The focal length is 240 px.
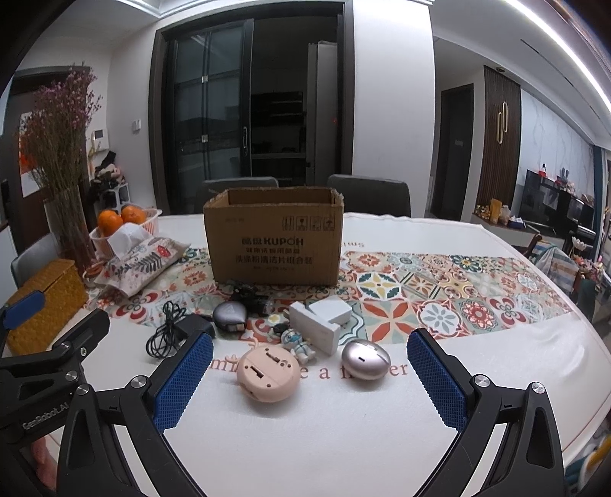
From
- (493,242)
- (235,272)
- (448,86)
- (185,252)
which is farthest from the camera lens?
(448,86)

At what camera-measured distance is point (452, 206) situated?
2.85 metres

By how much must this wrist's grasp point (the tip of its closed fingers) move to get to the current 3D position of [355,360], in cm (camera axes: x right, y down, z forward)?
(5.3, 7.5, 12.2)

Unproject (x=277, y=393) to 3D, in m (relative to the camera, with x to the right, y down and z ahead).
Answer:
(-0.032, 0.132, 0.212)

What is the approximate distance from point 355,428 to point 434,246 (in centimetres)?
53.7

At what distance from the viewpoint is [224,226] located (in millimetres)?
360

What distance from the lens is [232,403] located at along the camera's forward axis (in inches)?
8.69

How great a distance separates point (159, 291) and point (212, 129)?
1.54 m

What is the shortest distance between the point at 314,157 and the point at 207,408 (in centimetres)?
175.4

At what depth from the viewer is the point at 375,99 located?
122.8 cm

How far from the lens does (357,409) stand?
21.9 cm

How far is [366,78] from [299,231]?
145.4cm

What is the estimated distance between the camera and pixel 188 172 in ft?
5.29

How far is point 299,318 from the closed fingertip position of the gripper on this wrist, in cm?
17.5

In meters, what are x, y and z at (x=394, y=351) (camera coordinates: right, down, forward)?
(0.116, 0.120, 0.289)

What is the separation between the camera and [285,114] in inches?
94.34

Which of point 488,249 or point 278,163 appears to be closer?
point 488,249

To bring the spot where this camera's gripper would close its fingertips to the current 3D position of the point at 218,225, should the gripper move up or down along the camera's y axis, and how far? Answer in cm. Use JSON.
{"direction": "up", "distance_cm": 9.8}

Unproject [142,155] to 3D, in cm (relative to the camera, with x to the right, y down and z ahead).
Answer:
(-134.5, -87.3, 140.4)

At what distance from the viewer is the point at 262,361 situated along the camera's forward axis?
0.24 metres

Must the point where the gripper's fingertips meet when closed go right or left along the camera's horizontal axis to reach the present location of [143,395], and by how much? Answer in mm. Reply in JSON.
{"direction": "left", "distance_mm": 57}

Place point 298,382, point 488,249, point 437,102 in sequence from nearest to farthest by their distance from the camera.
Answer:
point 298,382 → point 488,249 → point 437,102

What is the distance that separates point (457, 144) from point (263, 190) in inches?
132.40

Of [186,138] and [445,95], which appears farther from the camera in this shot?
[445,95]

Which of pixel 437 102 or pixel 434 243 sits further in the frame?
pixel 437 102

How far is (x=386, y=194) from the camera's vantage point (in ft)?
3.04

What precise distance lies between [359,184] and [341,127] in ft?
2.51
